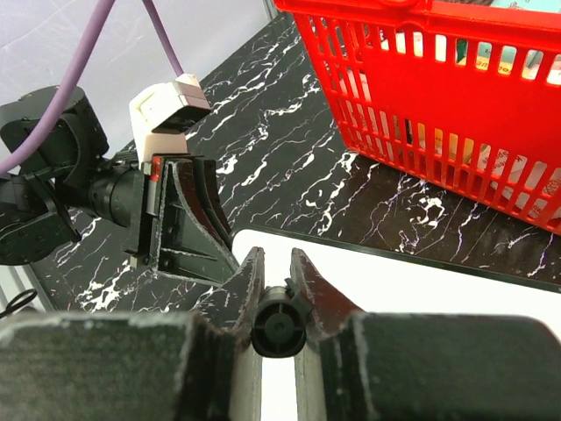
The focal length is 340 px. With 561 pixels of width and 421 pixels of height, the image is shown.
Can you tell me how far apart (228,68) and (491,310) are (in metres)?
0.651

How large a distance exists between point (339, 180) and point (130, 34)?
18.21 inches

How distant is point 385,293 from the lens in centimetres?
24.4

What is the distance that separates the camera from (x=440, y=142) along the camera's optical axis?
0.349 m

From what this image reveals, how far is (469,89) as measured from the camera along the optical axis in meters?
0.268

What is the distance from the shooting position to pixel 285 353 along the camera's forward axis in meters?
0.088

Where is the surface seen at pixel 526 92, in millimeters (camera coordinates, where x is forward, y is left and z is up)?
(239, -171, 86)

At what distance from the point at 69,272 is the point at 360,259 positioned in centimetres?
46.8

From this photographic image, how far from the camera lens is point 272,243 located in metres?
0.274

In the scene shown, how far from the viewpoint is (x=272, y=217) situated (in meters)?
0.466

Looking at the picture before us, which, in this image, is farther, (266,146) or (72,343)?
(266,146)

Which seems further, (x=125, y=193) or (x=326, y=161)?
(x=326, y=161)

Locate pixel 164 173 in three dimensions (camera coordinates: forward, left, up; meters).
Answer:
(0.272, 0.095, 0.033)

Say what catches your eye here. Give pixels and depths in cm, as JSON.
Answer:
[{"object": "whiteboard", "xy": [412, 289], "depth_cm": 23.6}]

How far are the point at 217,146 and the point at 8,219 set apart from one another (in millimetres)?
344

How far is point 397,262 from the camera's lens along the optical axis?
0.239 meters

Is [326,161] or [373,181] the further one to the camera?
[326,161]

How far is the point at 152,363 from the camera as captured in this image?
0.103 ft
